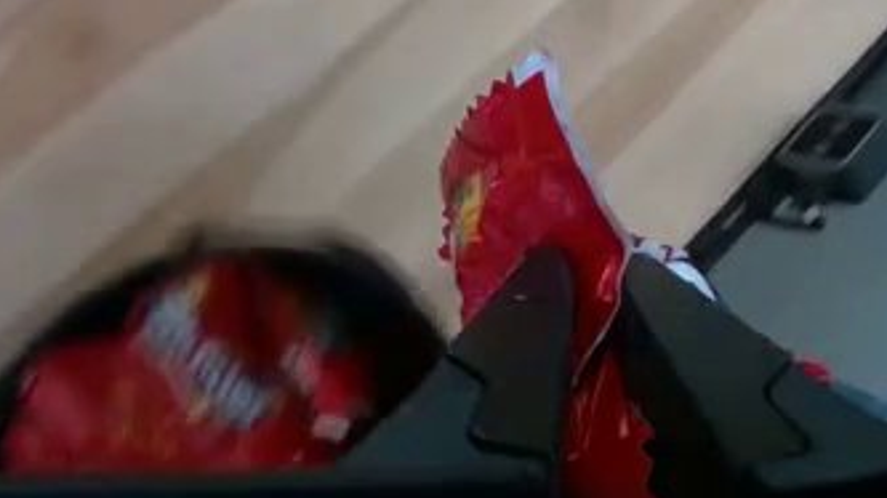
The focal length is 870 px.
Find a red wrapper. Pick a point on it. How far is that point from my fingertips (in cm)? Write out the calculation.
Where the fingertips would meet: at (593, 289), depth ≈ 11.0 cm
Red wrapper: at (225, 387), depth ≈ 27.2 cm
Forward = object depth − fingertip depth = 27.2 − 11.0 = 16.2 cm
Right of the fingertips ≈ -10.1 cm
Down from the fingertips ≈ 6.0 cm
Straight-line distance = √(forward² + right² + down²) = √(16.2² + (-10.1)² + 6.0²) = 20.0 cm
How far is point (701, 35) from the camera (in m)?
0.45
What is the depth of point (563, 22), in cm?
41.4
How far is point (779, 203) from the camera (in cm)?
45.5
